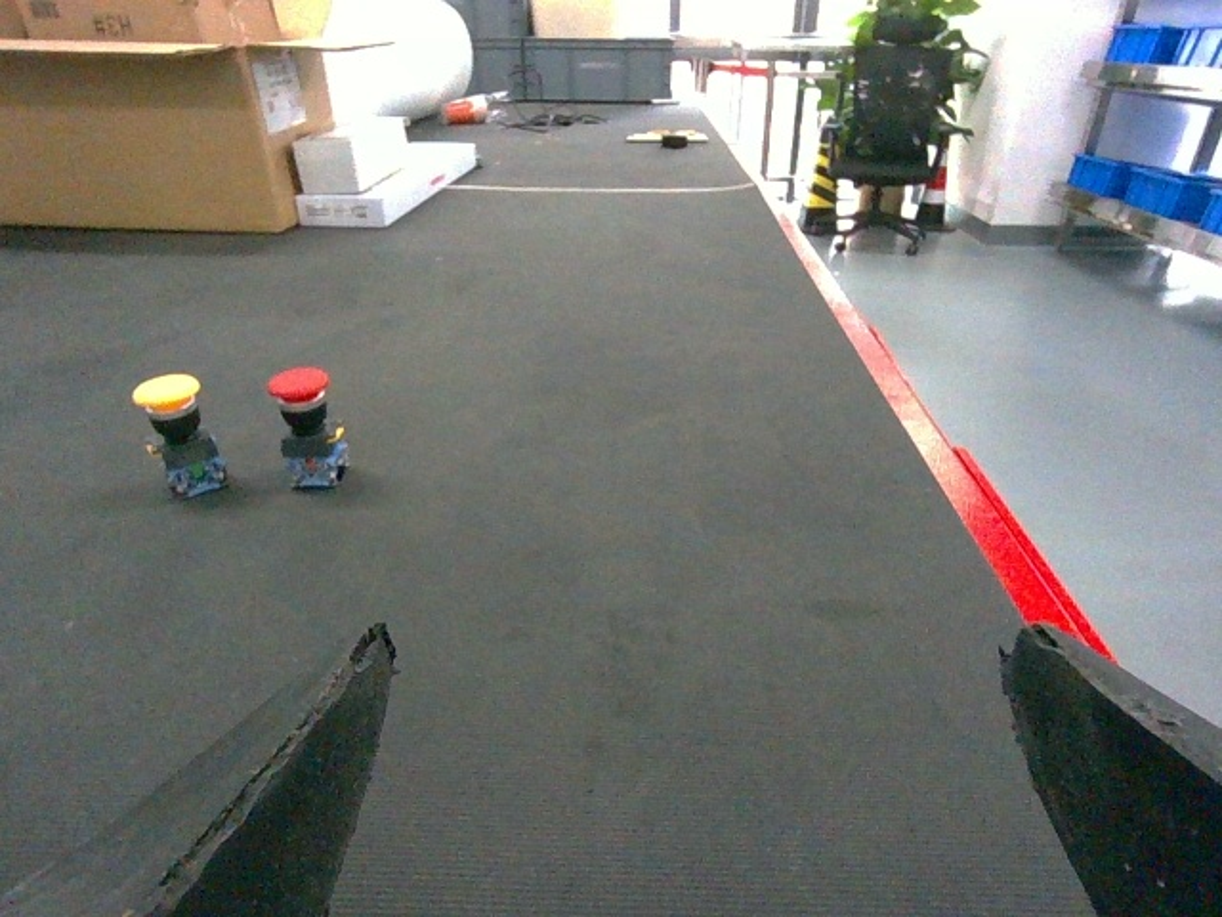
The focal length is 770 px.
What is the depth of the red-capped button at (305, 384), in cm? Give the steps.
Physical span ≈ 3.7 cm
Edges: (268, 389), (328, 381)
Apparent span = sqrt((328 - 268)^2 + (389 - 381)^2) = 61 px
Depth = focal length * physical span / apparent span = 770 * 3.7 / 61 = 46.7 cm
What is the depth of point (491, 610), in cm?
42.5
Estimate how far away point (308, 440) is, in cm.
51.1
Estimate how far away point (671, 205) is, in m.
1.315
